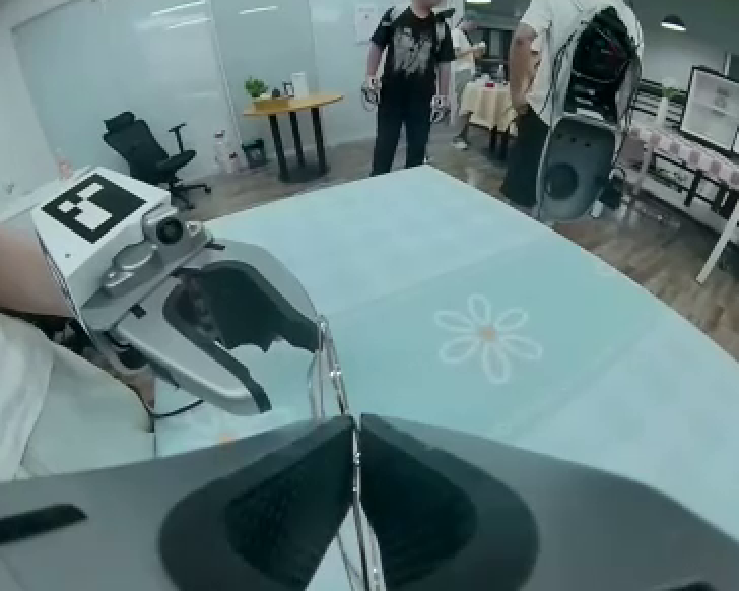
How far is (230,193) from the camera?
269.7 cm

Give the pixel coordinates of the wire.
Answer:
[356,466]

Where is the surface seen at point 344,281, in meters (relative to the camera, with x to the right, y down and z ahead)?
(-0.044, -0.025, 0.530)

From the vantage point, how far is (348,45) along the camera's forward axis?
2809mm

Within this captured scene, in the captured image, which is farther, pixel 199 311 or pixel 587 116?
pixel 587 116

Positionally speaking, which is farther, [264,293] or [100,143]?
[100,143]

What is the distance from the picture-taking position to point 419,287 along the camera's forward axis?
509 mm

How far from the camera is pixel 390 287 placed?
0.513 meters

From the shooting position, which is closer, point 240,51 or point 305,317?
point 305,317

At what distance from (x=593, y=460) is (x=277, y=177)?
315.0 cm

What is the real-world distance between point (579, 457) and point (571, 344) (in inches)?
6.60

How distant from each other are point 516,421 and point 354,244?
0.425 metres

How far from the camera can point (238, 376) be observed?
5.60 inches

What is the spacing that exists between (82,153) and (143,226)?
3880 mm

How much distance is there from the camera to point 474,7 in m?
3.235

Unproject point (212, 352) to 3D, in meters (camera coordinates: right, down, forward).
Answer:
(-0.081, 0.031, 0.148)

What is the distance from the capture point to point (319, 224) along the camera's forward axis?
0.676 meters

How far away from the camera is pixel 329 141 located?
11.115 ft
